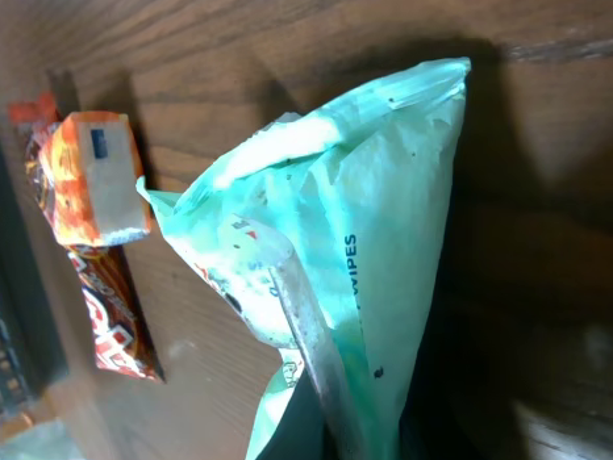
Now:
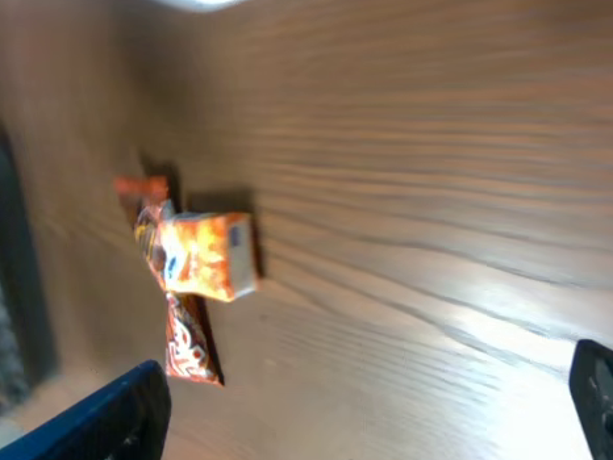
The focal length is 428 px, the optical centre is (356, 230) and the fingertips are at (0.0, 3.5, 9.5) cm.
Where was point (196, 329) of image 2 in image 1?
[116, 302]
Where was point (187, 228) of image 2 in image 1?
[49, 144]
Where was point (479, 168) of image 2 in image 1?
out of view
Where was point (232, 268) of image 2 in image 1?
[93, 193]
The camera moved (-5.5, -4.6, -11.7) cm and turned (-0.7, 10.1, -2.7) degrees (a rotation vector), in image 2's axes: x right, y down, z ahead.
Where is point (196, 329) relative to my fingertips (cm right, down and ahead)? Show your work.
In image 1: (116, 302)
Lens distortion: small
With the camera's turn undone = (116, 302) rotated by (0.7, -10.1, 2.7) degrees = (2, 291)
Parallax in x = 2 − 196 = -194 px
Pixels from centre = 2 − 356 = -354 px
Depth = (focal length × move right − pixels from centre × move ahead) / parallax = (428 × (-5.5) − (-354) × (-11.7)) / (-194) = (-2354 − 4141.8) / (-194) = -6495.8 / (-194) = 33.5 cm
Right of the camera = (x − centre x) × depth / focal length = (196 − 356) × 33.5 / 428 = -12.5 cm
Down from the camera = (y − centre y) × depth / focal length = (329 − 230) × 33.5 / 428 = 7.7 cm
Offset = (right, down, depth) − fingertips = (-12.5, 7.7, 33.5) − (0.0, 3.5, 9.5) = (-12.5, 4.2, 24.0) cm
If I closed now, would that point be between the fingertips? no
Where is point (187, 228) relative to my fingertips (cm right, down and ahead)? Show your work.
In image 1: (49, 144)
Lens distortion: small
With the camera's turn undone = (49, 144) rotated by (0.7, -10.1, 2.7) degrees = (-79, 105)
Parallax in x = -79 − 187 = -266 px
Pixels from centre = -79 − 356 = -435 px
Depth = (focal length × move right − pixels from centre × move ahead) / parallax = (428 × (-5.5) − (-435) × (-11.7)) / (-266) = (-2354 − 5089.5) / (-266) = -7443.5 / (-266) = 28.0 cm
Right of the camera = (x − centre x) × depth / focal length = (187 − 356) × 28.0 / 428 = -11.1 cm
Down from the camera = (y − centre y) × depth / focal length = (228 − 230) × 28.0 / 428 = -0.1 cm
Offset = (right, down, depth) − fingertips = (-11.1, -0.1, 28.0) − (0.0, 3.5, 9.5) = (-11.1, -3.6, 18.5) cm
If I closed now, would that point be between the fingertips? no
